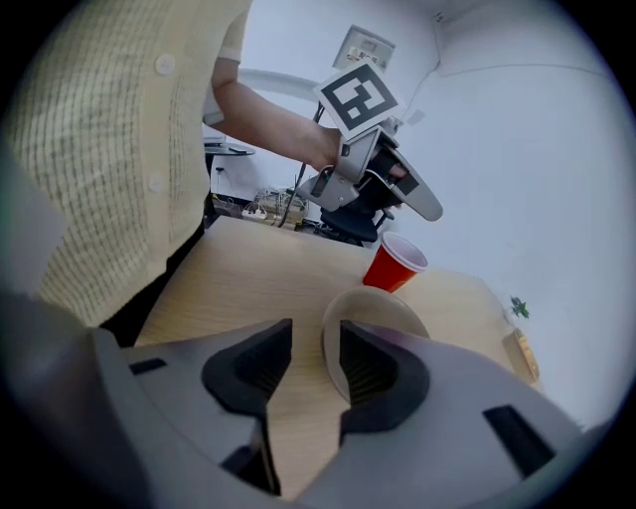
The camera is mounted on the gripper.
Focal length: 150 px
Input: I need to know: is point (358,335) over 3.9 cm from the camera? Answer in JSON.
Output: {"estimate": true}
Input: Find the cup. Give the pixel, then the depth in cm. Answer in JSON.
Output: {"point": [395, 263], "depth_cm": 16.6}
